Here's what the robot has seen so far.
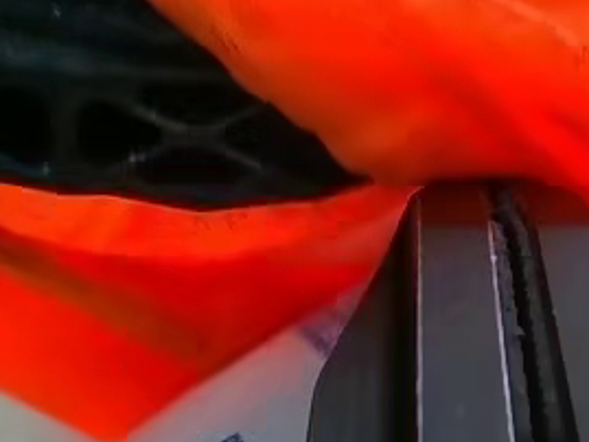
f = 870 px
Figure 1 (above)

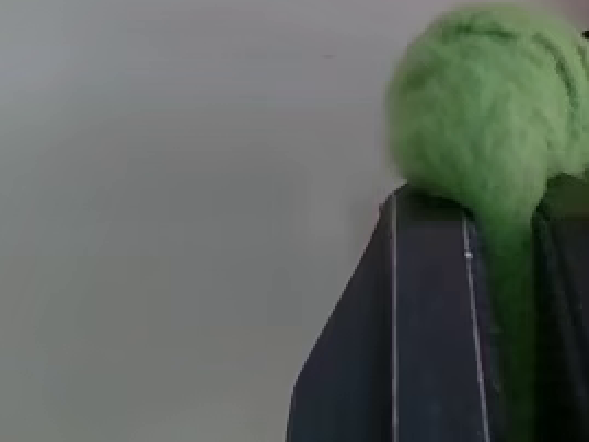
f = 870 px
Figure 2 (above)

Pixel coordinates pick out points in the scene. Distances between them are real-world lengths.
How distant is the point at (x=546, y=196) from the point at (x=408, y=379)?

31 mm

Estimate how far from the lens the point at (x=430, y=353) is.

64 mm

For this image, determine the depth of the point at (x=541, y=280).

77 mm

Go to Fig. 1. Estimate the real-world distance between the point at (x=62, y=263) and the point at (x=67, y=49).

39 mm

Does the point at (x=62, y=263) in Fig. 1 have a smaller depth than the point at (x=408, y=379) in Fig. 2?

no

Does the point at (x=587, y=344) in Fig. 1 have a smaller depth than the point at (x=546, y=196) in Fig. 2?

yes

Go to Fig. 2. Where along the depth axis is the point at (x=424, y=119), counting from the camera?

81 mm

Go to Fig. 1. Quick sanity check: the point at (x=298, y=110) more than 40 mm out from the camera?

yes

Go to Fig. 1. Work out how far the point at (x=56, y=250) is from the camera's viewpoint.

115 mm

